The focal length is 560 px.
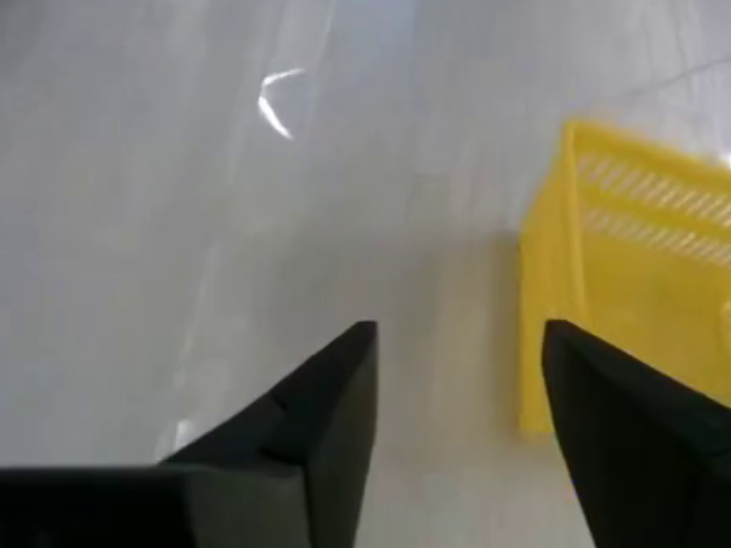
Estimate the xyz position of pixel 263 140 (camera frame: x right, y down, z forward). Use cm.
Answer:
(-3.9, -5.2, 22.5)

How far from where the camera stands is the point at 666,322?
23.6 centimetres

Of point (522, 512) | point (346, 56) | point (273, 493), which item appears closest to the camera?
point (273, 493)

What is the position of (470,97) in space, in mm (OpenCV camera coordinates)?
(50, -83, 261)

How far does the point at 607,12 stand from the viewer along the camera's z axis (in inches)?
12.21

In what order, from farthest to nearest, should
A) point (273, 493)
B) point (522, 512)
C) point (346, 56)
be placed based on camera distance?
point (346, 56) > point (522, 512) > point (273, 493)

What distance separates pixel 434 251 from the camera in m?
0.224

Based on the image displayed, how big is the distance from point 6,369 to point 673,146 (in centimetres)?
30.5

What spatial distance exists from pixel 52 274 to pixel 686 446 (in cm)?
18.7

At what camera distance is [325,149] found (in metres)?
0.231

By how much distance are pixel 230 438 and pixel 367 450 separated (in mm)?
34

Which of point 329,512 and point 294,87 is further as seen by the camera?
point 294,87

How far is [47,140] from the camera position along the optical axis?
0.672ft

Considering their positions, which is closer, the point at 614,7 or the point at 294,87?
the point at 294,87

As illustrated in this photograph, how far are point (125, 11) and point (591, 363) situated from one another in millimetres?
231

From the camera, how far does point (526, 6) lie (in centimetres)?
29.4

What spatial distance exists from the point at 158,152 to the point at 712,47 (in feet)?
1.075

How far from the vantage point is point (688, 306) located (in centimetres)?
24.3

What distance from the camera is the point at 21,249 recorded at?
7.45 inches

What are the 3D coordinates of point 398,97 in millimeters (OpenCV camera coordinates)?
(15, -79, 250)

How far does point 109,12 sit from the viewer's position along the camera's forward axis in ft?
0.755

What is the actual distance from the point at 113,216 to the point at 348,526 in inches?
6.12

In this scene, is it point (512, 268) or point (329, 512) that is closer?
point (329, 512)
